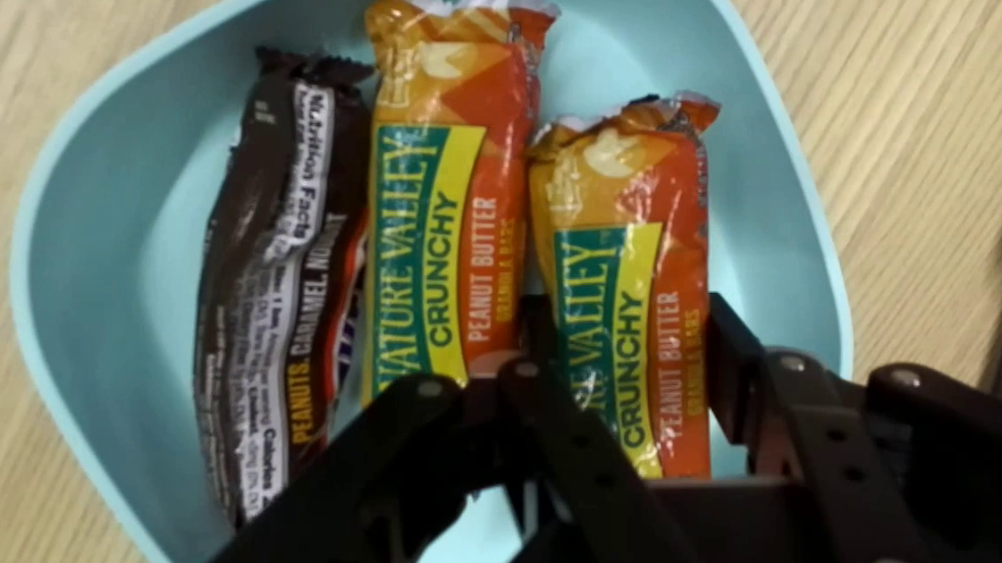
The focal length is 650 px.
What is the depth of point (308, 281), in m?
0.147
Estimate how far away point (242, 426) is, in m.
0.148
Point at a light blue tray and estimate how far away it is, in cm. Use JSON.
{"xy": [74, 134], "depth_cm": 13.7}
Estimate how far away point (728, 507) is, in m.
0.089
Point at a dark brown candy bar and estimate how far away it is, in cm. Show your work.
Position in the image: (270, 281)
Endpoints: (200, 280), (349, 301)
Size in pixels = √((349 − 200)² + (301 − 280)²) = 150 px
True size ≈ 3.3 cm
Depth = focal length × true size ÷ size in pixels = 650 × 3.3 ÷ 150 = 14.3 cm
